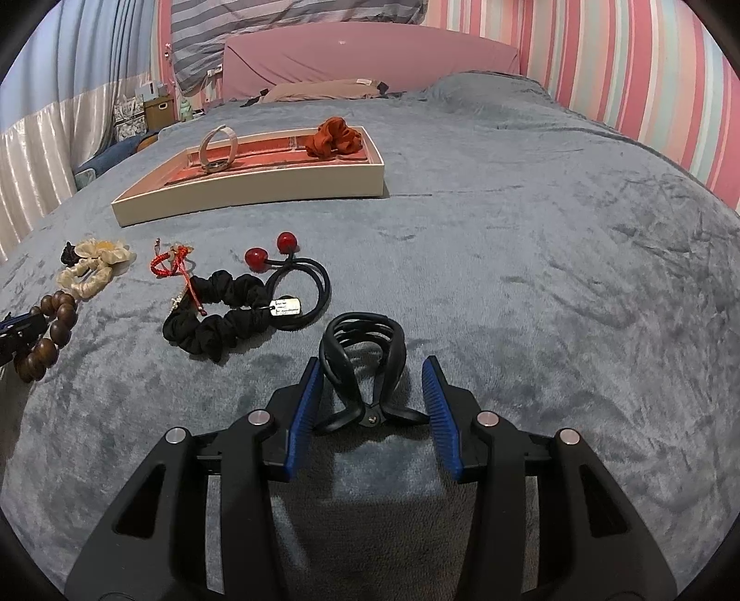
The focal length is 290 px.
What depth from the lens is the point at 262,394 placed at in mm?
122

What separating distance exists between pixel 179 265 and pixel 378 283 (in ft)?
0.469

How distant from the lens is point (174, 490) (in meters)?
0.043

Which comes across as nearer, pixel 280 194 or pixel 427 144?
pixel 280 194

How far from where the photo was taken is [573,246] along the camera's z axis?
216 millimetres

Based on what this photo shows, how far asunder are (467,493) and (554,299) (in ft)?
0.464

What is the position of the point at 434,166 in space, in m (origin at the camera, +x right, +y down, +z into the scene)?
(0.092, -0.182, 0.373)

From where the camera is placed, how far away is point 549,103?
0.982 m

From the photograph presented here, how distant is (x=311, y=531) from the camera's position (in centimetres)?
7.9

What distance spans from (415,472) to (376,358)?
0.186 feet

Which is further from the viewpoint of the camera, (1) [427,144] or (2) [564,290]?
(1) [427,144]

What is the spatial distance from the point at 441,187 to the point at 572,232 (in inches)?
6.16

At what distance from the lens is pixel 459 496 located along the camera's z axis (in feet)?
0.299

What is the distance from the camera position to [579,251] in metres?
0.211

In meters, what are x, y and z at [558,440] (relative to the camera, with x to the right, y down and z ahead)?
(0.054, 0.042, 0.061)

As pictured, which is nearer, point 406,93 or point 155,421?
point 155,421

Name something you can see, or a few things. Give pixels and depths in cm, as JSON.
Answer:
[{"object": "small metal tag", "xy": [286, 305], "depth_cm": 14.9}, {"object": "black scrunchie", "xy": [217, 320], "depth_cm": 12.9}]

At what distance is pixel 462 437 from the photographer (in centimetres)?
7.0
